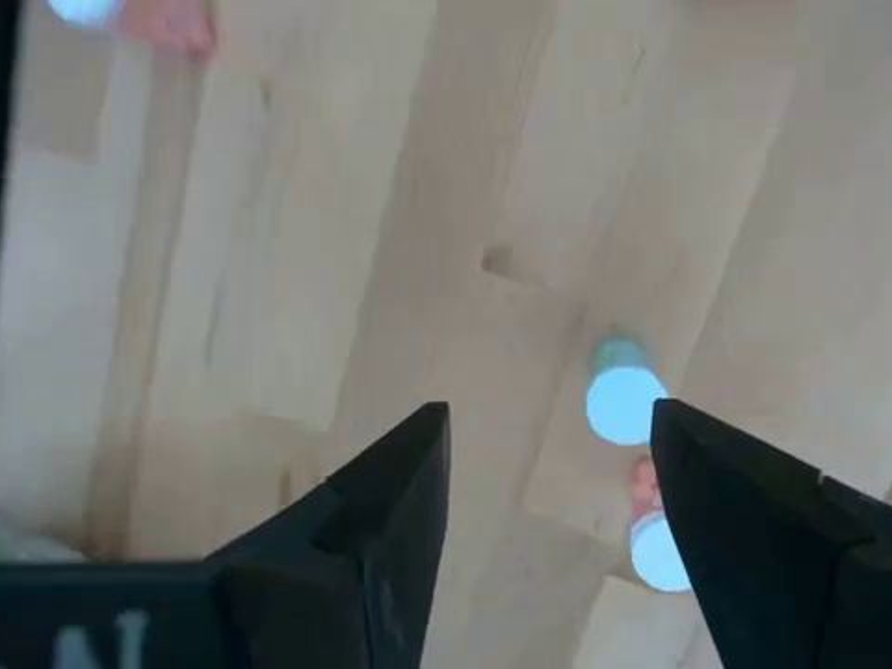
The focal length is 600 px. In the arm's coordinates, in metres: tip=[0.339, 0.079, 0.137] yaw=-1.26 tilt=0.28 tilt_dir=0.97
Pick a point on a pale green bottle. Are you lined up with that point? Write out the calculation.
Pale green bottle: pixel (621, 398)
Where the gripper would land: (585, 329)
Error right in the picture ≈ 0.014 m
Error up in the picture ≈ -0.016 m
Picture right, in the arm's axes = (cos(yaw), sin(yaw)) = (cos(-1.26), sin(-1.26)) = (0.306, -0.952)
Picture up, in the arm's axes = (-sin(yaw), cos(yaw)) = (0.952, 0.306)
Move = error right × picture right + error up × picture up = 0.014 × (0.306, -0.952) + (-0.016) × (0.952, 0.306) = (-0.011, -0.018) m
New position = tip + move = (0.339, 0.079) + (-0.011, -0.018) = (0.328, 0.061) m
Length of the move = √((-0.011)² + (-0.018)²) = 0.021 m
Lined up (within 0.02 m)? 0.021 ≥ 0.02, so no
